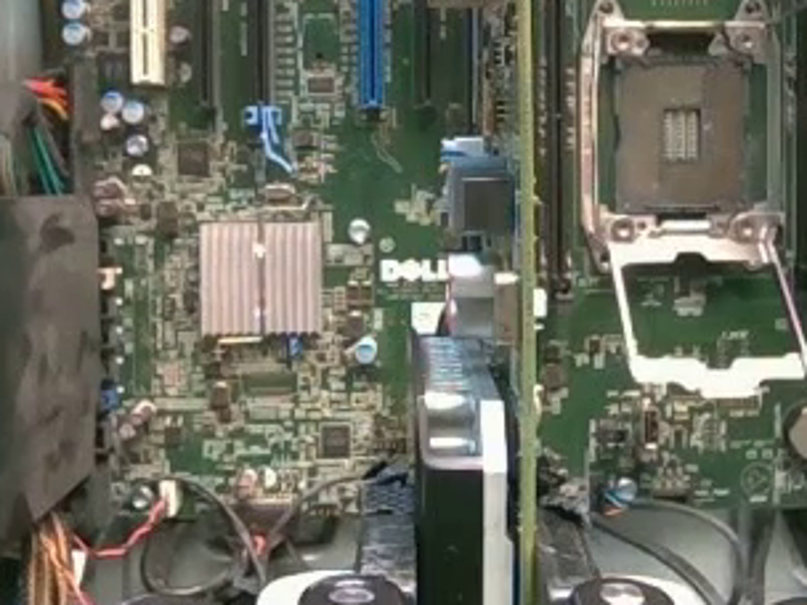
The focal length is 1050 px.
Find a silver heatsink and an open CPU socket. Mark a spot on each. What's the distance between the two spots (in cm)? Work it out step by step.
Silver heatsink: at (261, 277), depth ≈ 38.7 cm
Open CPU socket: at (683, 128), depth ≈ 39.3 cm
Difference in the image plane ≈ 16.7 cm
Depth difference = 39.3 - 38.7 = 0.6 cm
Straight-line distance = sqrt(difference in the image plane^2 + depth difference^2) = sqrt(16.7^2 + 0.6^2) = 16.7 cm
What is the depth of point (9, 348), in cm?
28.6
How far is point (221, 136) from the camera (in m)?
0.390
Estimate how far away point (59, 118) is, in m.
0.362
